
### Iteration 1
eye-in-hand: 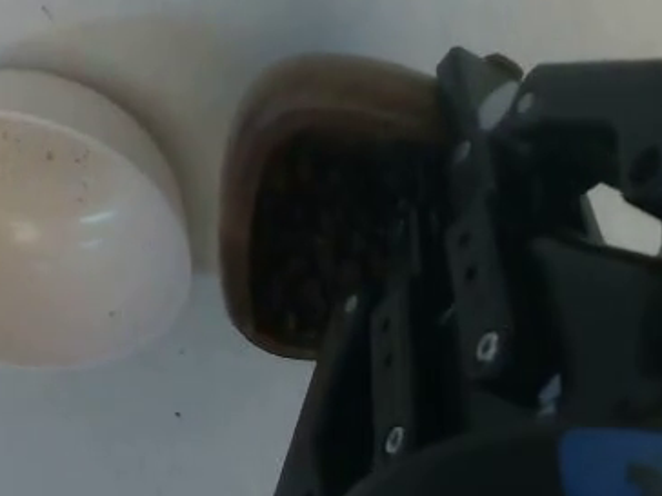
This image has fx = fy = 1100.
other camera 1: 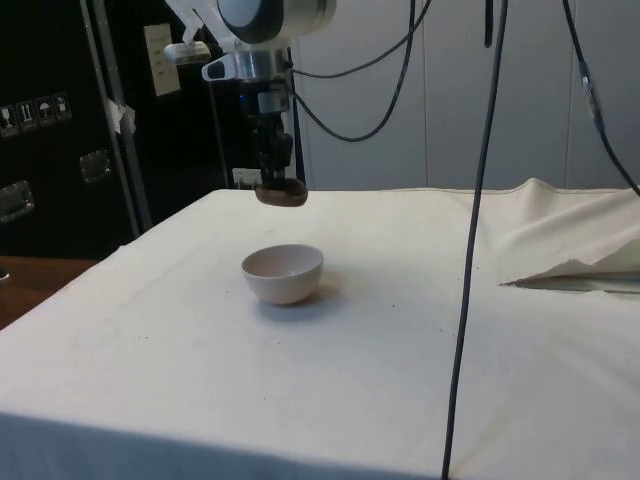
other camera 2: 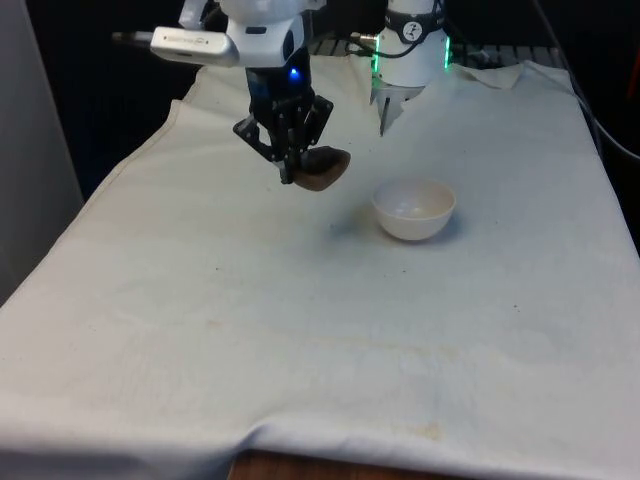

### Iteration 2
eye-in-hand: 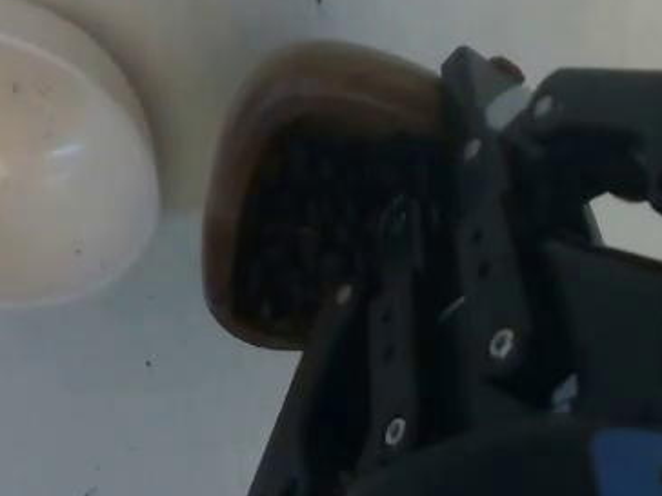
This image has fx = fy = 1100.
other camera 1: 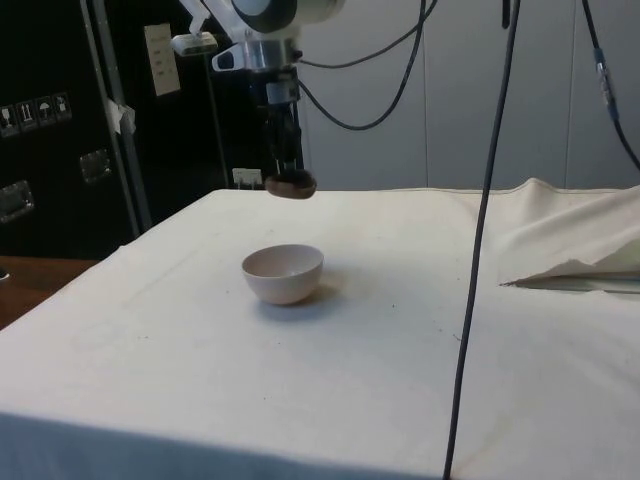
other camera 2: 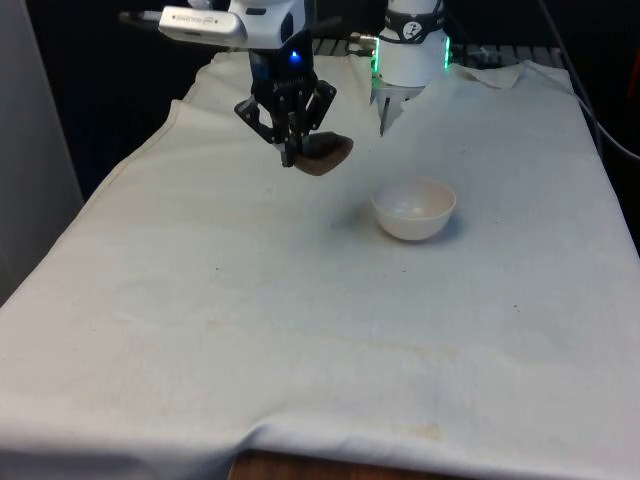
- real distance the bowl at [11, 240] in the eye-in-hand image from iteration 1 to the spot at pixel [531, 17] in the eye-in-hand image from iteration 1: 0.210 m.
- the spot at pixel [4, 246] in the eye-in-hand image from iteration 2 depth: 0.413 m.
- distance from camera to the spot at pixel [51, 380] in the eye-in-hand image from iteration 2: 0.520 m.
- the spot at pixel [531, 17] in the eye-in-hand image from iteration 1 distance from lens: 0.368 m.
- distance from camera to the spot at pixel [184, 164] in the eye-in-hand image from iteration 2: 0.429 m.
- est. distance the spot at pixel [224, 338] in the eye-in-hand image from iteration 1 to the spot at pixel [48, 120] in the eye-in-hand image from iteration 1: 0.171 m.
